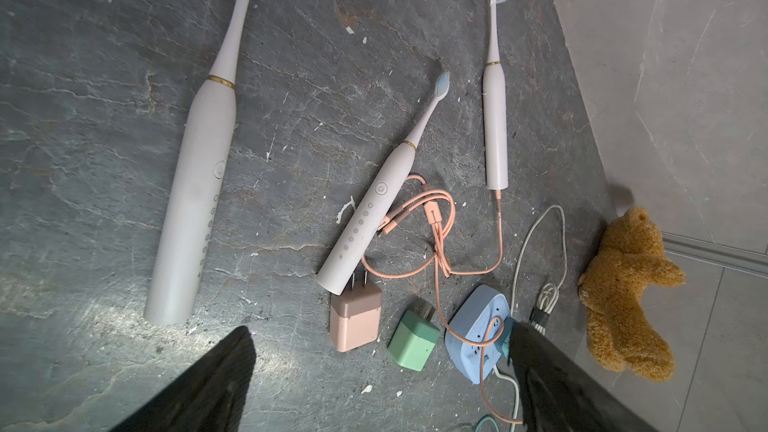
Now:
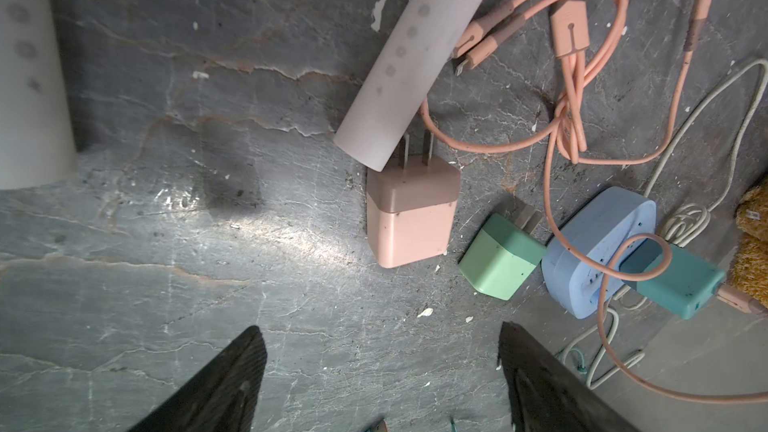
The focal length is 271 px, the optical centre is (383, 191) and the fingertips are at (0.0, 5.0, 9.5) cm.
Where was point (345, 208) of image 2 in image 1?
[317, 316]
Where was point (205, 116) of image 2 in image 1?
[251, 273]
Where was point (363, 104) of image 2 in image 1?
[331, 262]
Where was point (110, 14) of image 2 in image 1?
[223, 235]
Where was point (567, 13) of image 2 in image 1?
[430, 206]
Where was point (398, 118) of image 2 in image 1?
[349, 268]
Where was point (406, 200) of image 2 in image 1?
[354, 309]
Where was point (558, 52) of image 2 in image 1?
[429, 222]
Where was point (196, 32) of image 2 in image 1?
[257, 236]
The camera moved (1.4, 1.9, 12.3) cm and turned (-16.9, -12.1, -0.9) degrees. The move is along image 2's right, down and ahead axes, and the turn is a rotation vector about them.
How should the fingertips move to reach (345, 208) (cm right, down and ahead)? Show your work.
In image 1: (317, 316)
Lens distortion: small
Corrected for the turn = (317, 316) rotated by (16.9, 12.1, 0.9) degrees = (378, 226)
Shift in x = 378 - 345 = 33 px
Pixels from centre = 378 - 383 = -5 px
Depth = (focal length × move right - pixels from centre × move ahead) / shift = (271 × 1.4 - (-5) × 12.3) / 33 = (379.4 - (-61.5)) / 33 = 440.9 / 33 = 13.4 cm
Right of the camera = (x - centre x) × depth / focal length = (345 - 383) × 13.4 / 271 = -1.9 cm
Down from the camera = (y - centre y) × depth / focal length = (208 - 191) × 13.4 / 271 = 0.8 cm
From the fingertips = (right, down, depth) - fingertips = (-1.9, 0.8, 13.4) - (0.0, 5.0, 9.5) = (-1.9, -4.2, 3.9) cm
Between the fingers? no
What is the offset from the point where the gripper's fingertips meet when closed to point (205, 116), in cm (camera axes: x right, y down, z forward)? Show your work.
In image 1: (251, 273)
Lens distortion: small
Corrected for the turn = (251, 273) rotated by (16.9, 12.1, 0.9) degrees = (320, 186)
Shift in x = 320 - 205 = 115 px
Pixels from centre = 320 - 383 = -63 px
Depth = (focal length × move right - pixels from centre × move ahead) / shift = (271 × 1.4 - (-63) × 12.3) / 115 = (379.4 - (-774.9)) / 115 = 1154.3 / 115 = 10.0 cm
Right of the camera ≈ -6.6 cm
Down from the camera ≈ -2.6 cm
From the fingertips = (right, down, depth) - fingertips = (-6.6, -2.6, 10.0) - (0.0, 5.0, 9.5) = (-6.6, -7.6, 0.5) cm
Between the fingers? no
